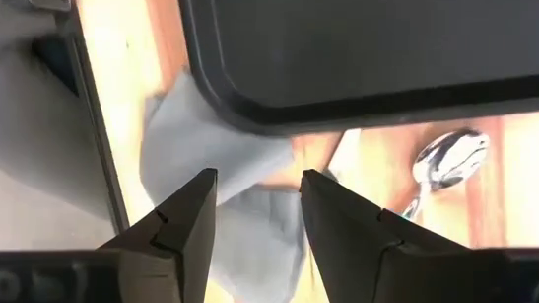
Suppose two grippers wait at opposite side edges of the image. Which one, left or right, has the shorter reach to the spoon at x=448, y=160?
right
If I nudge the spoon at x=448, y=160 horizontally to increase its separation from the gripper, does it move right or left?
right
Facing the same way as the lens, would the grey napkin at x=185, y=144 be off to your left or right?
left
